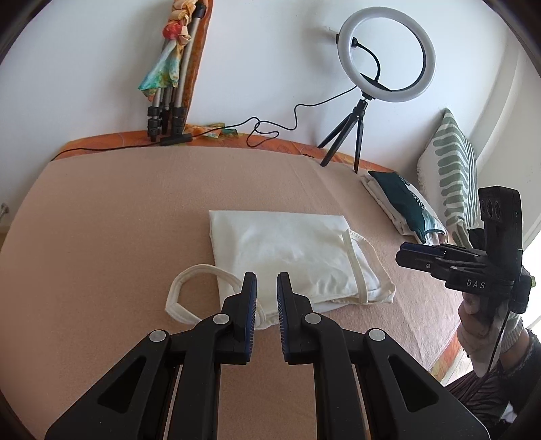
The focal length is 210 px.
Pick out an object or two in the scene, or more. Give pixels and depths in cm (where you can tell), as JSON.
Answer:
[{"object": "black cable", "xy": [266, 133]}, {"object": "striped pillow", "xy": [453, 176]}, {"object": "pink blanket", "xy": [101, 220], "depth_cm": 20.5}, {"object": "folded dark green garment", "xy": [402, 203], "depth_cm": 37.2}, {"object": "small tripod", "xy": [385, 54]}, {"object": "folded tripod", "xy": [166, 102], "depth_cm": 31.7}]

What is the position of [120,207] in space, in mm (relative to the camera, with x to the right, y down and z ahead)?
(-195, -22, 228)

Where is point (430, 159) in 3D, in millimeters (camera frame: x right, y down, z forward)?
(689, -272, 645)

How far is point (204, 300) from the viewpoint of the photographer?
188mm

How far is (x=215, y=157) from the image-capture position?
1.192 ft

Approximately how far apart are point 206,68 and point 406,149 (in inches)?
30.91

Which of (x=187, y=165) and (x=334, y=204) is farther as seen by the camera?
(x=334, y=204)

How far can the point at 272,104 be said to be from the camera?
0.44 meters

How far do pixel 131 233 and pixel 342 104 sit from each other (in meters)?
0.57

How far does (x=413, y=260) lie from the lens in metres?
0.17

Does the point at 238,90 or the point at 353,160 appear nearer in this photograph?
the point at 238,90

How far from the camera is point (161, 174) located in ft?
0.96

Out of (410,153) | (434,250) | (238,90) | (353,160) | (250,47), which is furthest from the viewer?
(410,153)

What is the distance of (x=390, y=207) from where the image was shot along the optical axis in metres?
0.41

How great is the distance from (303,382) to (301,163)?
412mm

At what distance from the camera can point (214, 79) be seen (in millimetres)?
356

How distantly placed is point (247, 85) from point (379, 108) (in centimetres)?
42.0

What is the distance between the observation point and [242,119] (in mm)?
454
